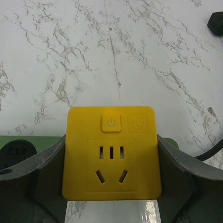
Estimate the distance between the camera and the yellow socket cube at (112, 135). 5 inches
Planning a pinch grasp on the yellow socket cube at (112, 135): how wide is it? 2 inches
